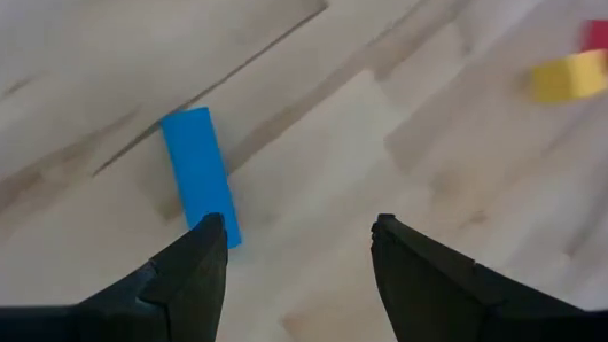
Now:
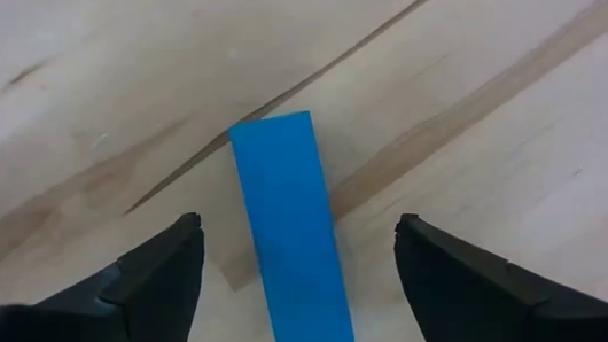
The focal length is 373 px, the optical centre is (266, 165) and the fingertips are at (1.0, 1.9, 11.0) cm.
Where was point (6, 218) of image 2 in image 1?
[3, 182]
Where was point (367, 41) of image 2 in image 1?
[246, 64]
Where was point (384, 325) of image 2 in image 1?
[260, 238]
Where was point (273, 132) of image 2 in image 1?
[189, 120]
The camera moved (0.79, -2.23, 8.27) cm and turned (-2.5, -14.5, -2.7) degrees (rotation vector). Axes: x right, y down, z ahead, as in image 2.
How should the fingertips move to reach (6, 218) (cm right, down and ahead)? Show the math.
In image 1: (3, 182)
Lens distortion: small
Corrected for the turn = (3, 182) rotated by (2.5, 14.5, 2.7) degrees = (125, 156)
Parallax in x = 125 − 6 = 119 px
Pixels from centre = 125 − 266 = -141 px
Depth = (focal length × move right − pixels from centre × move ahead) / parallax = (373 × 0.79 − (-141) × 8.27) / 119 = (294.67 − (-1166.07)) / 119 = 1460.74 / 119 = 12.3 cm
Right of the camera = (x − centre x) × depth / focal length = (6 − 266) × 12.3 / 373 = -8.6 cm
Down from the camera = (y − centre y) × depth / focal length = (218 − 165) × 12.3 / 373 = 1.7 cm
From the fingertips = (right, down, depth) − fingertips = (-8.6, 1.7, 12.3) − (1.0, 1.9, 11.0) = (-9.6, -0.2, 1.3) cm
Is that point where the fingertips would close? no
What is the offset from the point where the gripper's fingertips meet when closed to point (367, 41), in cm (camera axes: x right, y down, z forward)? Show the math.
In image 1: (246, 64)
Lens distortion: small, but the shift is too small to rely on once the turn is undone
Depth ≈ 12.2 cm
Right of the camera = (x − centre x) × depth / focal length = (367 − 266) × 12.2 / 373 = 3.3 cm
Down from the camera = (y − centre y) × depth / focal length = (41 − 165) × 12.2 / 373 = -4.1 cm
From the fingertips = (right, down, depth) − fingertips = (3.3, -4.1, 12.2) − (1.0, 1.9, 11.0) = (2.3, -6.0, 1.2) cm
Is that point where the fingertips would close? no
